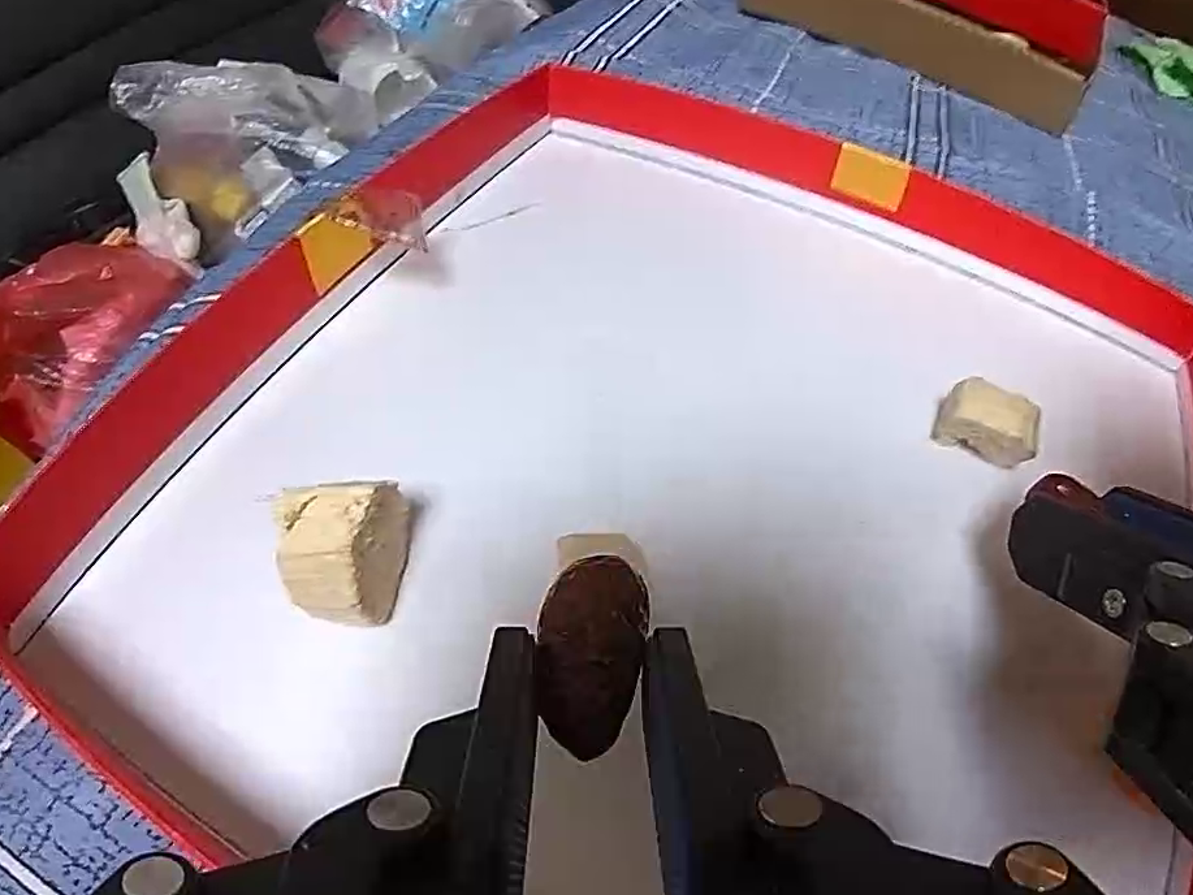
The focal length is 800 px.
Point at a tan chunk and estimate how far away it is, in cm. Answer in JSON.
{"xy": [346, 530], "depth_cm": 14.0}
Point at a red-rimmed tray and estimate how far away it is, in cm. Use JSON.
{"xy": [621, 236], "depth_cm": 24.6}
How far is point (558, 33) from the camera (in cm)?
35.4
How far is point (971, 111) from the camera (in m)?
0.344
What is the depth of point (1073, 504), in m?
0.135
